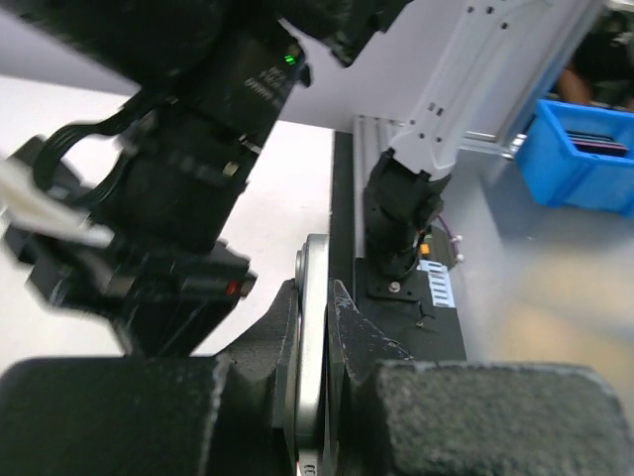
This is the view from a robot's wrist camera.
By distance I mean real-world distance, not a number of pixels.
What distance separates the spot at pixel (x=443, y=294) from the spot at pixel (x=603, y=53)?
Roughly 203.4 centimetres.

Give an estimate of the distance between the spot at pixel (x=601, y=59) and the spot at pixel (x=223, y=237).
Roughly 218.2 centimetres.

Guess how far the spot at pixel (x=191, y=264) is from the lens.
Roughly 16.9 centimetres.

Find the real distance, not the image one, between the spot at pixel (x=344, y=277) and the spot at pixel (x=191, y=264).
Roughly 35.0 centimetres.

Identify whichever of the spot at pixel (x=603, y=53) and the spot at pixel (x=443, y=294) lies farther from the camera.
The spot at pixel (x=603, y=53).

